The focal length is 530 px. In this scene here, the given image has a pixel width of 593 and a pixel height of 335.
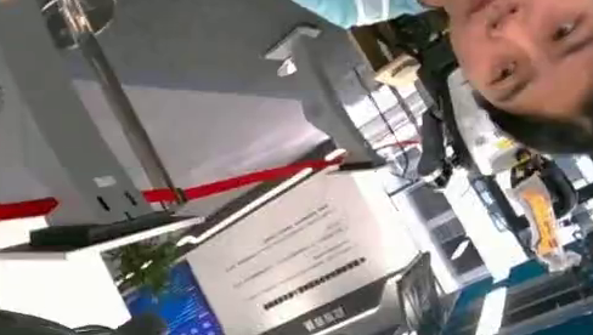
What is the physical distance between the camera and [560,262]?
1827 millimetres

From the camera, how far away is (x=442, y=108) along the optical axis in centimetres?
206.6

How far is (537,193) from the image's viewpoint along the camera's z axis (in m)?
1.803

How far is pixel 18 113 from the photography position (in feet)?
4.231

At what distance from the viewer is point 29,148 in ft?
4.241

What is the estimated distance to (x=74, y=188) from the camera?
123.9cm

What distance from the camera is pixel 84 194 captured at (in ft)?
4.095
